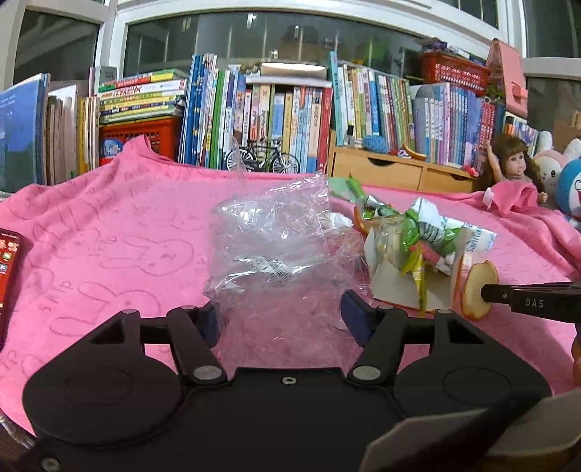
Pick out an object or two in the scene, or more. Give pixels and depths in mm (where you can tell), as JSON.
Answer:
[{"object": "crumpled clear plastic bag", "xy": [276, 239]}, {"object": "red crate", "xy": [146, 130], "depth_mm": 541}, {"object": "toy bicycle", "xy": [261, 159], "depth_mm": 634}, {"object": "pink cloth", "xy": [109, 236], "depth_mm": 298}]

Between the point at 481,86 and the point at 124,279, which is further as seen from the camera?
the point at 481,86

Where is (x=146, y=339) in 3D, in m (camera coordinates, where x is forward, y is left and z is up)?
(0.080, 0.050, -0.038)

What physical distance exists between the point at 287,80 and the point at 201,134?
238 mm

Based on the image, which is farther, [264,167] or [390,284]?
[264,167]

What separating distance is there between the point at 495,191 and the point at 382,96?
1.230 feet

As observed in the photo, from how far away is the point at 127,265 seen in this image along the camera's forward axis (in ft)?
0.819

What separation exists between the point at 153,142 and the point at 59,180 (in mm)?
242

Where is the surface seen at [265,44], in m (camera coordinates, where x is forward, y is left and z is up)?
(0.750, 0.078, 0.616)

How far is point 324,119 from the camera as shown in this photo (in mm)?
592

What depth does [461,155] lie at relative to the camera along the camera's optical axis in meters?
0.639

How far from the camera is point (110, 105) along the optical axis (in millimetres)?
520

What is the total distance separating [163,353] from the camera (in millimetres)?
163

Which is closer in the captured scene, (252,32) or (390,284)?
(390,284)

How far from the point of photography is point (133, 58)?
2.342ft

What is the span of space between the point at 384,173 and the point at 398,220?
1.260ft

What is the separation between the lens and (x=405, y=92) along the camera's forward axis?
0.606m

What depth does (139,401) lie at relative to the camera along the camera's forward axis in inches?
1.74
